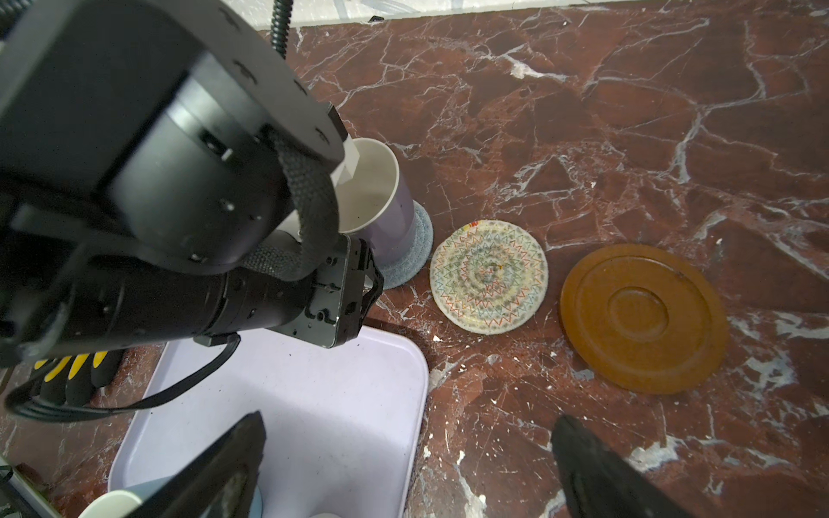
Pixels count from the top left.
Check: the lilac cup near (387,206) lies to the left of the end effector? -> Yes.
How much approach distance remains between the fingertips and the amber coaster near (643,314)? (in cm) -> Around 12.4 cm.
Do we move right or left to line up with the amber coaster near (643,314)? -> Right.
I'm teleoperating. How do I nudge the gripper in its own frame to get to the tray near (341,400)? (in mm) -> Left by 56 mm; down by 147 mm; forward by 130 mm.
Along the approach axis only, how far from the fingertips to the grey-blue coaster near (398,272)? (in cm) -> Around 20.1 cm.
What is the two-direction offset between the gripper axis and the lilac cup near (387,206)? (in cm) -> Left by 1.0 cm; up by 2.1 cm.
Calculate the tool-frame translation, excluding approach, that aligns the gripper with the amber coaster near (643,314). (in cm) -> Right by 19.1 cm; down by 5.1 cm.
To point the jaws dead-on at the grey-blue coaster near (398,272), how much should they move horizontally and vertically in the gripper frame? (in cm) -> Left by 0.2 cm; down by 5.8 cm.
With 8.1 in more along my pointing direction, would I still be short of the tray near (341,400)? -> No.
